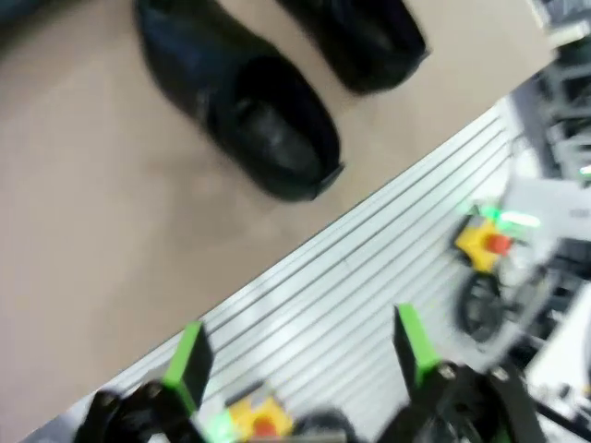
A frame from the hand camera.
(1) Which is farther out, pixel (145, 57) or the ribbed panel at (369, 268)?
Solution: ribbed panel at (369, 268)
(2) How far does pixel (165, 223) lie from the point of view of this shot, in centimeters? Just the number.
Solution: 30.1
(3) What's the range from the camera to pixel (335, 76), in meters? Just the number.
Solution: 0.341
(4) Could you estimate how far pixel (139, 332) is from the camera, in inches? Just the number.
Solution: 11.8
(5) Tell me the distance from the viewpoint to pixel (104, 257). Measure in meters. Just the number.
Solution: 0.283
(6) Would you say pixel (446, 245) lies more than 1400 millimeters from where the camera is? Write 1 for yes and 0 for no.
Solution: 0
